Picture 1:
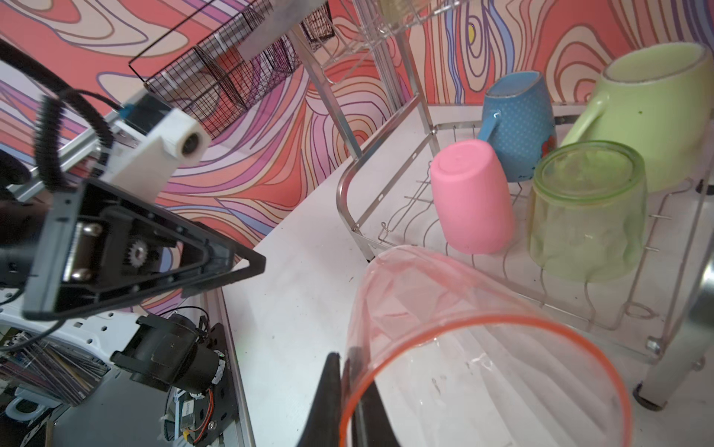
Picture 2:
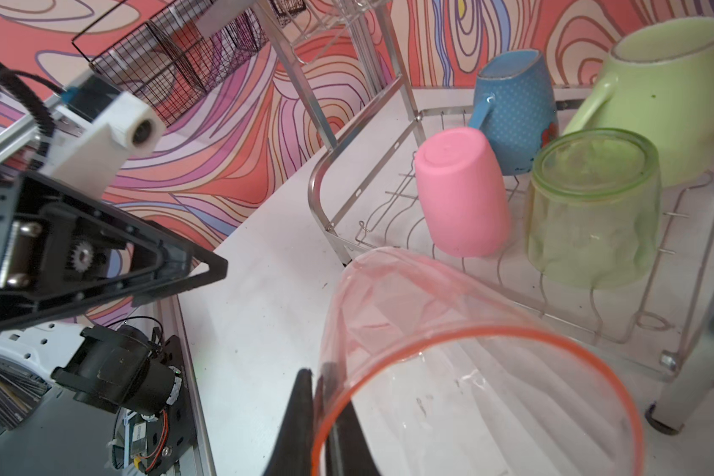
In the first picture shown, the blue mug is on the right.
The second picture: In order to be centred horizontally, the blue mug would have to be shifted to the left.
